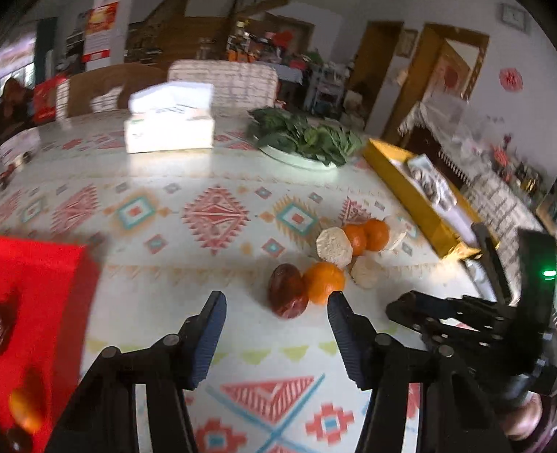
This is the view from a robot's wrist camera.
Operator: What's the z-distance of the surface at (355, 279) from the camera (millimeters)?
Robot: 200 mm
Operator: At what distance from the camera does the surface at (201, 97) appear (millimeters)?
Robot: 294 mm
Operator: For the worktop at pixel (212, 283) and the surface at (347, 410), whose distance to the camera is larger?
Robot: the worktop at pixel (212, 283)
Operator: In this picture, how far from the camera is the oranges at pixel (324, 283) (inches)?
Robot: 6 in
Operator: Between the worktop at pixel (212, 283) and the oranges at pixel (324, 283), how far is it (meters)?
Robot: 0.09 m
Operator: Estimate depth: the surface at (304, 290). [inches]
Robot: 6 in
